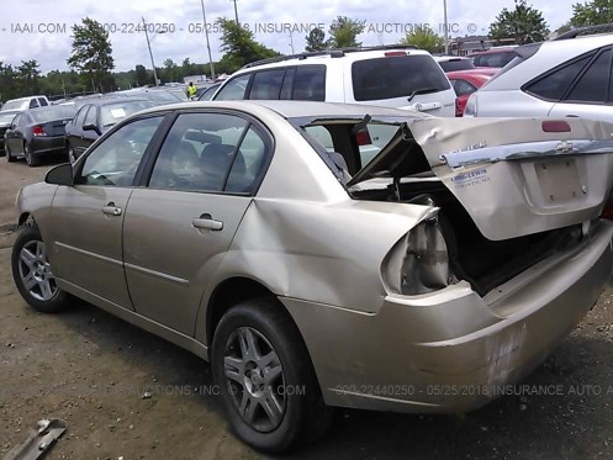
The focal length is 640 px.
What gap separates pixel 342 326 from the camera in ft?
8.30

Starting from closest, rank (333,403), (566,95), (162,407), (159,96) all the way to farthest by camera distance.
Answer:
(333,403), (162,407), (566,95), (159,96)

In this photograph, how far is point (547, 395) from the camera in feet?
11.0

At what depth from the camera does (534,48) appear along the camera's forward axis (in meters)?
5.47

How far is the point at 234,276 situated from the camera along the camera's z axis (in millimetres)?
3010

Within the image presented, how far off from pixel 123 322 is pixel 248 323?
2281 mm

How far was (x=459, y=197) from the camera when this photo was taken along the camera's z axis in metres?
2.52

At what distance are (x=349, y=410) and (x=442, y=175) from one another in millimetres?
1472

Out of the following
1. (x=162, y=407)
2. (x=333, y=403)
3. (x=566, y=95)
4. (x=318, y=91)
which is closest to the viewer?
(x=333, y=403)

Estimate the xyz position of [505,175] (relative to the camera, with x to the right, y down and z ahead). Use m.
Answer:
(0.83, -0.23, 2.62)

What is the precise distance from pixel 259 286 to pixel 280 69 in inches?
202

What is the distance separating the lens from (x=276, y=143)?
3071 mm

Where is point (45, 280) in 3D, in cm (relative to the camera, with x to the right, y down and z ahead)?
(-209, 41, 515)

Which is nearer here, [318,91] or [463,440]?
[463,440]

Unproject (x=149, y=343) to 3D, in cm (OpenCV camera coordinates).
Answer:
(-111, 80, 452)

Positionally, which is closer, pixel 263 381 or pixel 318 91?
pixel 263 381

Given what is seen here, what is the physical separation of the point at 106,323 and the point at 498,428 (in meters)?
3.10

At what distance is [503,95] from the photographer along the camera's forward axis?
215 inches

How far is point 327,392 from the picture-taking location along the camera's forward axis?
2.71m

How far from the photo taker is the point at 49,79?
7892cm

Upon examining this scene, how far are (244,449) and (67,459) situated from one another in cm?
91

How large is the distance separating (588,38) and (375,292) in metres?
3.67

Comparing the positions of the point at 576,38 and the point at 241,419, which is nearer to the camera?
the point at 241,419
